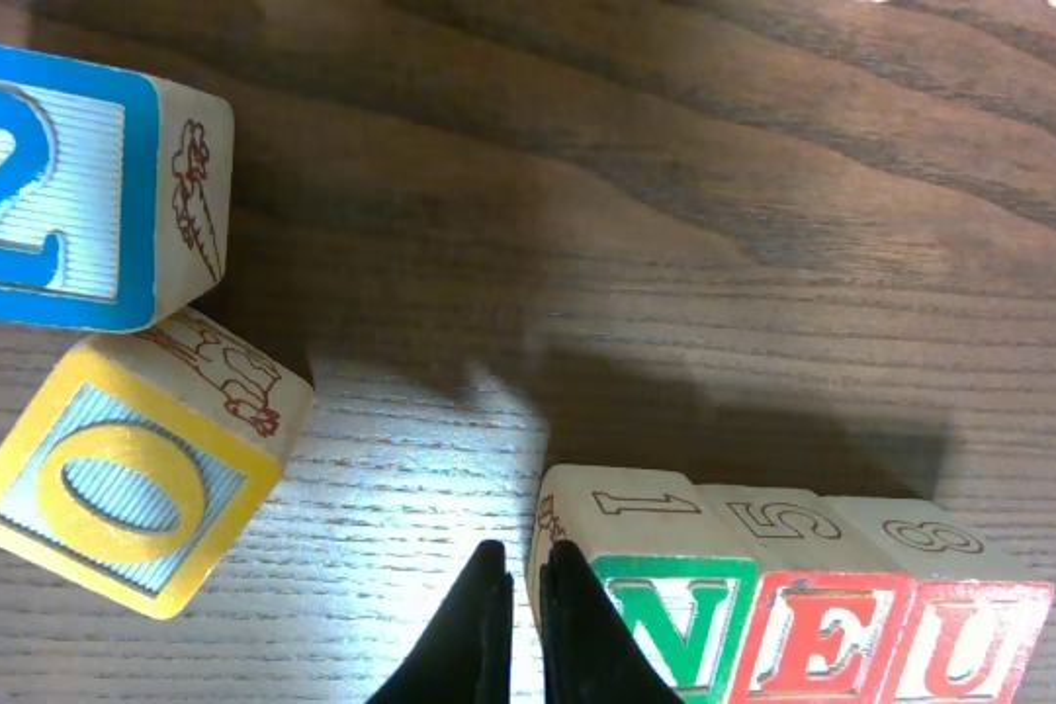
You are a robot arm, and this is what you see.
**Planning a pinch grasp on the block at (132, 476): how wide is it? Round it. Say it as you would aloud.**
Three centimetres.

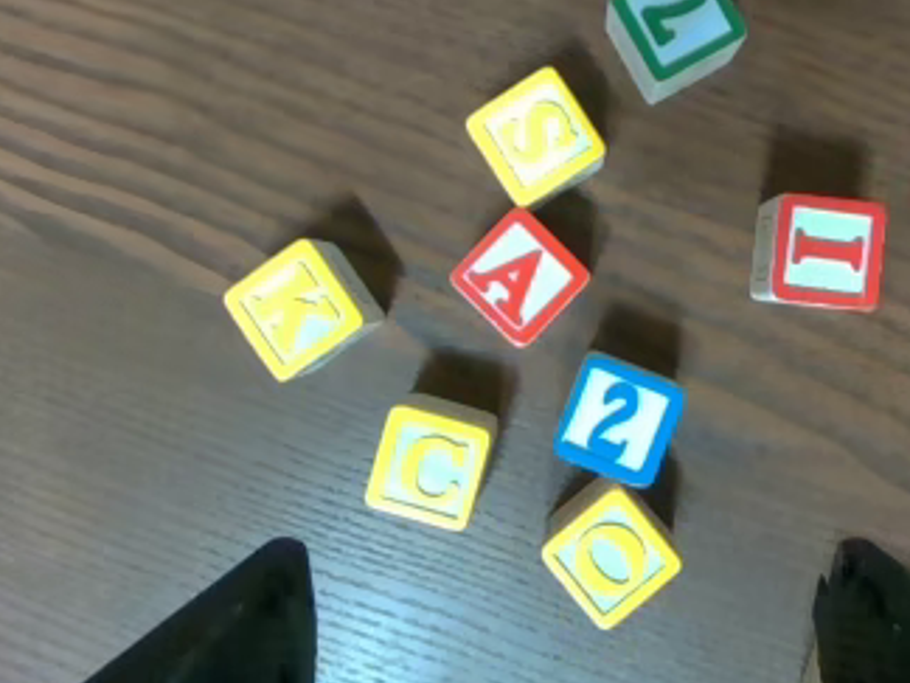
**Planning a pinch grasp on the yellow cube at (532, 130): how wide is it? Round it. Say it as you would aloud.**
Three centimetres.

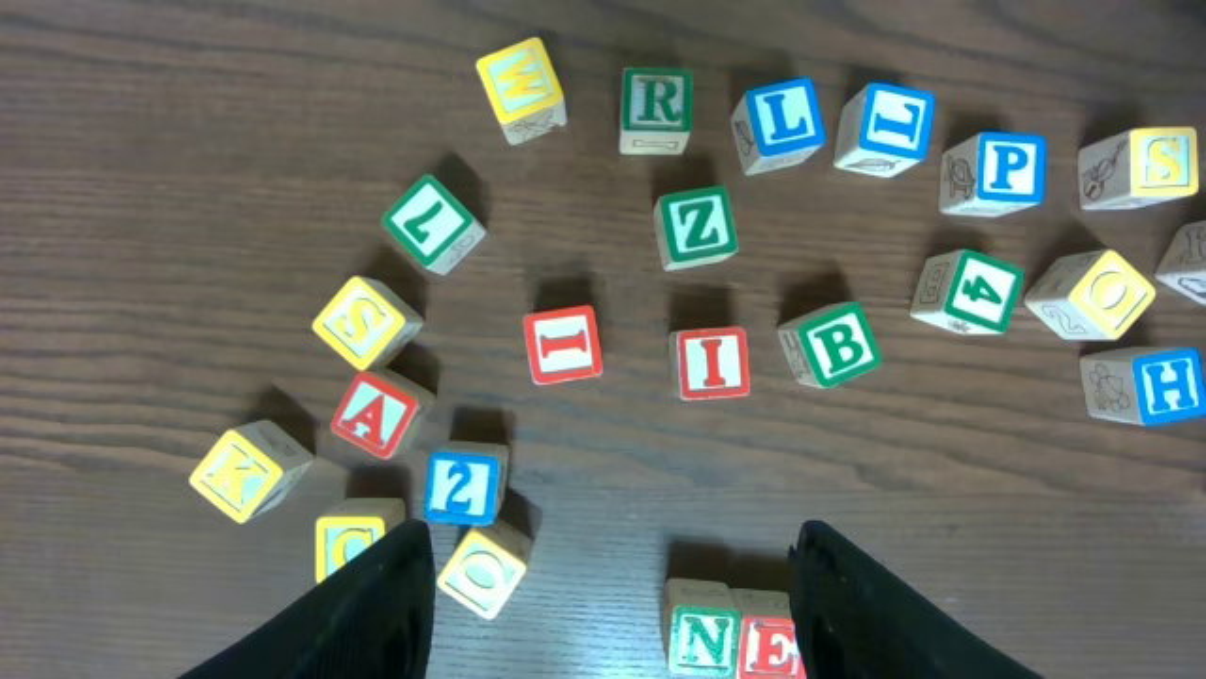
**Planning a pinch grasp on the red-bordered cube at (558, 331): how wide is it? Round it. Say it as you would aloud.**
Three centimetres.

